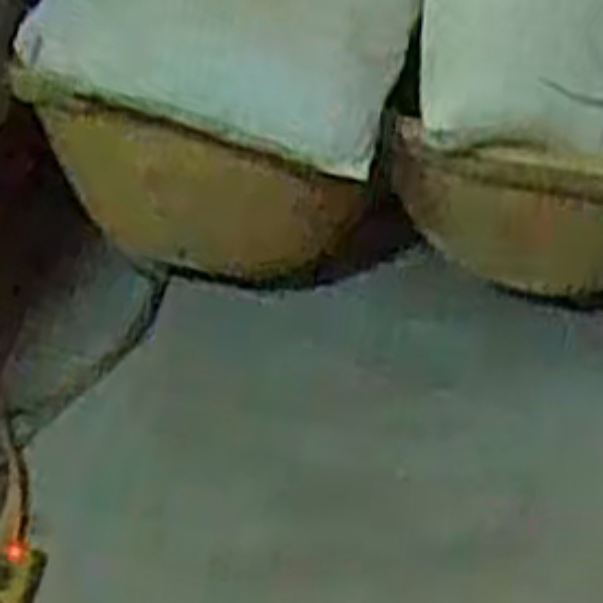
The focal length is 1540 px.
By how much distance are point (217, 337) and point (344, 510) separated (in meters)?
0.22

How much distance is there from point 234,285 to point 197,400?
16.3cm

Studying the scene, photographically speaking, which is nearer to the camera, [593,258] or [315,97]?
[315,97]

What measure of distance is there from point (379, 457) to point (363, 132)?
0.39 m

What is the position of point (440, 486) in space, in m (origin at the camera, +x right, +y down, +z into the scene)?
(0.142, 0.189, 1.576)

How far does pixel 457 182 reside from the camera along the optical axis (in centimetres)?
142.3

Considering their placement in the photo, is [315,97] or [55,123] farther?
[55,123]

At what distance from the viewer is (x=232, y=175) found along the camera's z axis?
58.46 inches

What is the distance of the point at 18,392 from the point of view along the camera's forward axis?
5.116ft

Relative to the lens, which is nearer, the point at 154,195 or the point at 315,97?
the point at 315,97

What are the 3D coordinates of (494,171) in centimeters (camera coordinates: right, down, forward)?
(17.5, -11.8, 138.3)

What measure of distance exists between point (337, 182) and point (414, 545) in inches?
15.02

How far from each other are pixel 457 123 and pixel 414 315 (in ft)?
0.90

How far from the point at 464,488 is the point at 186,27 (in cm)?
55.7

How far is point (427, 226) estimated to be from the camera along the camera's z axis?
4.974 ft

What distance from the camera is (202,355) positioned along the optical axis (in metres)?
1.59

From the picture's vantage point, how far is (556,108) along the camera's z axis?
1.45 meters

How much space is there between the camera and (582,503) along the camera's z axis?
5.127 ft

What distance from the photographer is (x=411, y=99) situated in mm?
1376

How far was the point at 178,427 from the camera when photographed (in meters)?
1.55

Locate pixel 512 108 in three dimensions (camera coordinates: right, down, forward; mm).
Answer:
(198, -182, 1432)
